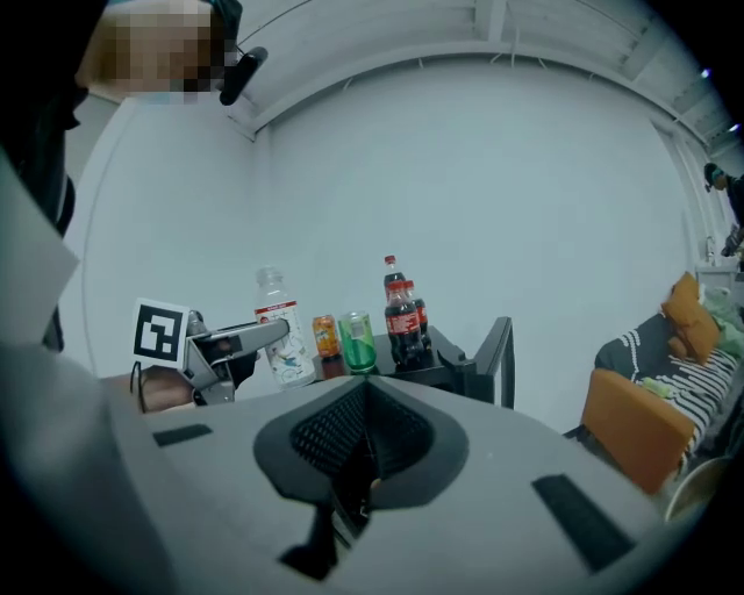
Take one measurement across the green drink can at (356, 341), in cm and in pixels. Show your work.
Physical size ~ 6.1 cm
Opposite edges: (343, 344), (373, 338)
Size in the image = sqrt((373 - 343)**2 + (344 - 338)**2) = 31 px
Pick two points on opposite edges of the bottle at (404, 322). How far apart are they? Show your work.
Physical size ~ 5.3 cm
Opposite edges: (388, 325), (417, 320)
Size in the image = sqrt((417 - 388)**2 + (325 - 320)**2) = 29 px
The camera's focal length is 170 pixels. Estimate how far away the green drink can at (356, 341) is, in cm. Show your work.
Depth = focal length * physical size / size in the image = 170 * 6.1 / 31 = 33.5 cm
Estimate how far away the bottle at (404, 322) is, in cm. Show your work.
Depth = focal length * physical size / size in the image = 170 * 5.3 / 29 = 31.1 cm
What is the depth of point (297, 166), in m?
0.96
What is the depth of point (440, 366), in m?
0.27
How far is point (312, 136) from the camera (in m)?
0.93
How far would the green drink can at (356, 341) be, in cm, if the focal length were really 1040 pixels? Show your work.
Depth = focal length * physical size / size in the image = 1040 * 6.1 / 31 = 204.6 cm
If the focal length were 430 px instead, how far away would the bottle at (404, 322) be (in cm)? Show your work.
Depth = focal length * physical size / size in the image = 430 * 5.3 / 29 = 78.6 cm
